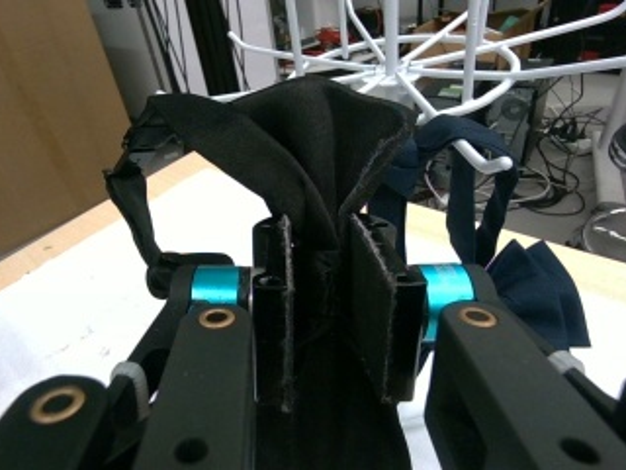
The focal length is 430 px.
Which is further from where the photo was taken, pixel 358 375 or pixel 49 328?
pixel 49 328

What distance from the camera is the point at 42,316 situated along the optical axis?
379mm

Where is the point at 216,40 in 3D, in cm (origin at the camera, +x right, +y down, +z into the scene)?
(-28.8, -57.8, 123.7)

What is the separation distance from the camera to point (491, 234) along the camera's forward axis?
0.169 metres

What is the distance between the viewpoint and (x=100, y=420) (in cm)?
5.1

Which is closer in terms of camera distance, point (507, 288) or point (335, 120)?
point (335, 120)

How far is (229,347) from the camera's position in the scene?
6.1cm

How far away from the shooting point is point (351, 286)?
102 millimetres

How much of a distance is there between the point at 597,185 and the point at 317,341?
166.3cm

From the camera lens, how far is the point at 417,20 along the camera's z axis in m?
2.944

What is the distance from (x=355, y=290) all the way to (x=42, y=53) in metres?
1.812

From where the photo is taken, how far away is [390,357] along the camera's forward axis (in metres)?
0.082

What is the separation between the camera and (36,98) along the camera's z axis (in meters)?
1.492

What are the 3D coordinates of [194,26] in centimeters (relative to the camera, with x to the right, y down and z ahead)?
(-34.5, -60.8, 120.8)

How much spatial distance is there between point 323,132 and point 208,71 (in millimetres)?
1328

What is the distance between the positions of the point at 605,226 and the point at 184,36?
1.349 meters

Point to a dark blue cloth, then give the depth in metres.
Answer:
[536,279], 0.192 metres

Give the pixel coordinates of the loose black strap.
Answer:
(139, 210)
